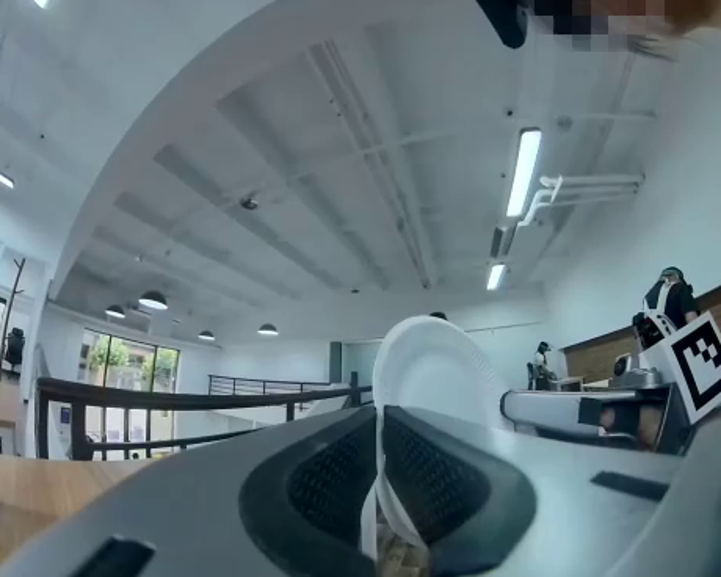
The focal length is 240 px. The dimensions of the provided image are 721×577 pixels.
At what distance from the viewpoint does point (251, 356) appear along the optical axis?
7284 millimetres

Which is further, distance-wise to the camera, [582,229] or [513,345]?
[513,345]

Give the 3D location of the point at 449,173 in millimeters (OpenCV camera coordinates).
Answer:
(1133, -1512, 2780)

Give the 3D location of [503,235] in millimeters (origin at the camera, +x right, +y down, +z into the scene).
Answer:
(1926, -719, 2834)

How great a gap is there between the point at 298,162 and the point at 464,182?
88.85 inches

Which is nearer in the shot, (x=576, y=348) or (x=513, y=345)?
(x=576, y=348)

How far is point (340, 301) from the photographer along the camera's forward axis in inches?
279.65

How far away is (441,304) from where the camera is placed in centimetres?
609.0

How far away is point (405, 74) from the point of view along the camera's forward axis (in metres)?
1.71

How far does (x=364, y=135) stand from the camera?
2297 millimetres

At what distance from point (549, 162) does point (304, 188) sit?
3332 millimetres

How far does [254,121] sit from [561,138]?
11.533ft

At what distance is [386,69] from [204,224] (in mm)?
4059

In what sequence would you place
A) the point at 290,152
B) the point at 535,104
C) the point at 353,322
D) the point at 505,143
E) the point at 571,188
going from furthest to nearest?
the point at 353,322, the point at 290,152, the point at 505,143, the point at 571,188, the point at 535,104

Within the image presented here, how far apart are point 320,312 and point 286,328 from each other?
127.5cm

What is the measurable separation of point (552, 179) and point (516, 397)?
9.023ft

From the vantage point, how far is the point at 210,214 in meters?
3.81

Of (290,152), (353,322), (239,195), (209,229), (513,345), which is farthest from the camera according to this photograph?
(353,322)

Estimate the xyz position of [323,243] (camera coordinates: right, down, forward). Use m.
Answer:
(-0.775, -0.933, 4.909)

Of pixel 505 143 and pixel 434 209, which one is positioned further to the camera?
pixel 434 209

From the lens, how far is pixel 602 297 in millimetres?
2888

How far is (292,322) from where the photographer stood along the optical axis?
7.39 meters

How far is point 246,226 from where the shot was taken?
4.05 m
